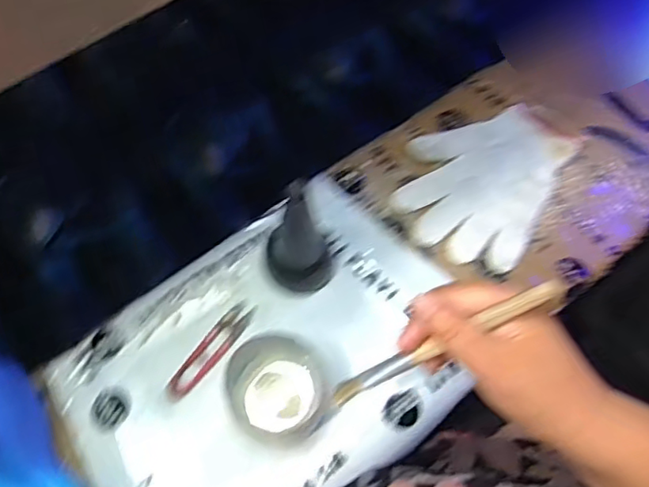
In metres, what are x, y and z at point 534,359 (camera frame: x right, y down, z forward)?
(0.117, 0.065, 0.345)

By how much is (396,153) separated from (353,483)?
33.9cm

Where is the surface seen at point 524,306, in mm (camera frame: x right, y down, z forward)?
(112, 35, 347)

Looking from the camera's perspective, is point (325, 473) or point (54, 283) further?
point (54, 283)

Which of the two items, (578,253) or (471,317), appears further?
(578,253)

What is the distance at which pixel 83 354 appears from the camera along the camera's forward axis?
1.722ft

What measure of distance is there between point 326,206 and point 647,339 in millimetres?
429

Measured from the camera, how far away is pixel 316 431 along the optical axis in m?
0.507

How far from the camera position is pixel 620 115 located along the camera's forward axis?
68.6 cm

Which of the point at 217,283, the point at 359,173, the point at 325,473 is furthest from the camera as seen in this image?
the point at 359,173

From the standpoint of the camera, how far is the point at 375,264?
22.76 inches

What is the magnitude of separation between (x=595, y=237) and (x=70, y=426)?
529 millimetres

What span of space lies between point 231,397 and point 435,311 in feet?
0.670

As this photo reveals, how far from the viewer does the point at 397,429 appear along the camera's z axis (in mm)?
512

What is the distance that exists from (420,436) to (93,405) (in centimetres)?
28.5

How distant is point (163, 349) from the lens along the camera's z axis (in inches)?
20.65

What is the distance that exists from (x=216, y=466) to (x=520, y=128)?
0.456m

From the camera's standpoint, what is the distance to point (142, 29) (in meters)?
0.739

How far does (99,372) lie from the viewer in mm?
516

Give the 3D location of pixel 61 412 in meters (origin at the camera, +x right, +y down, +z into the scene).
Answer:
(-0.233, 0.148, 0.502)

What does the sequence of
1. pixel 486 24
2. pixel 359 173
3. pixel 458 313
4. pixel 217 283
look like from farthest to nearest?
pixel 486 24, pixel 359 173, pixel 217 283, pixel 458 313

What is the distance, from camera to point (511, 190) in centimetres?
62.0

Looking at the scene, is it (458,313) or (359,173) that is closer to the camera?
(458,313)
